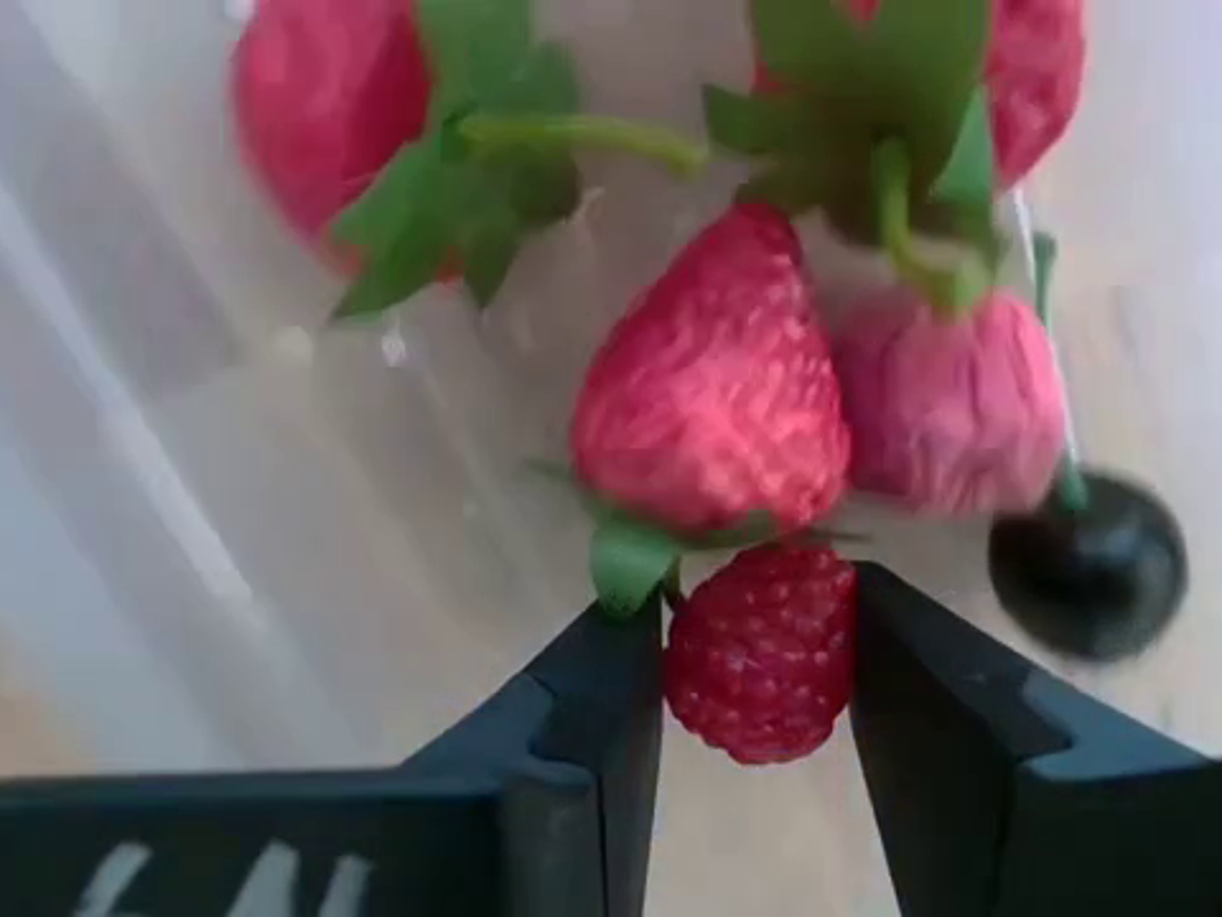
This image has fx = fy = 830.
Operator: Distance from camera: which is greater, the strawberry or the dark round berry at (x=1090, y=571)?
Robot: the dark round berry
Operator: i need the depth for the paler pink berry at (x=950, y=403)
Robot: 3.4 inches
Operator: Any idea how wide the paler pink berry at (x=950, y=403) is?
Robot: 0.9 inches
Operator: Tell me if the strawberry is wider than 2 inches. (Y/N)
Robot: N
Operator: What depth would a depth sensor at the camera report for the small raspberry?
Robot: 3.6 inches
